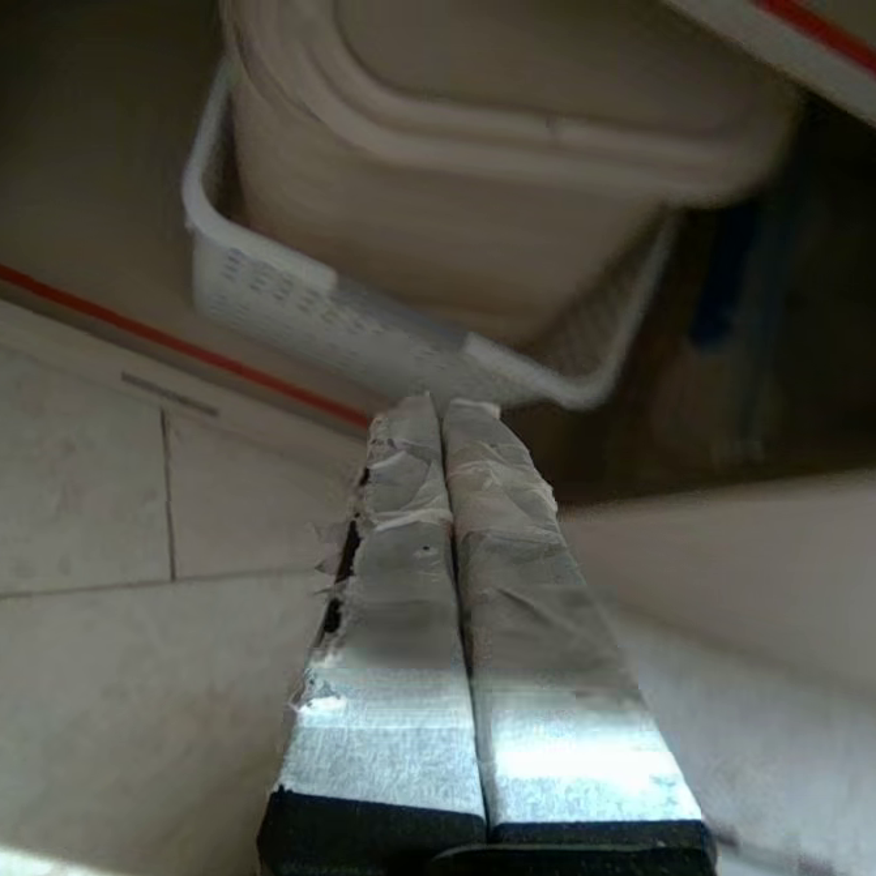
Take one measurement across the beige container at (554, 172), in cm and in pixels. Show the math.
Actual size ≈ 24.7 cm
Edge pixels: (240, 172), (766, 172)
Size in the image = 766 - 240 = 526 px
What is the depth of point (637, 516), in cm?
42.8
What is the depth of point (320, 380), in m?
0.614
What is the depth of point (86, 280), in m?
0.583
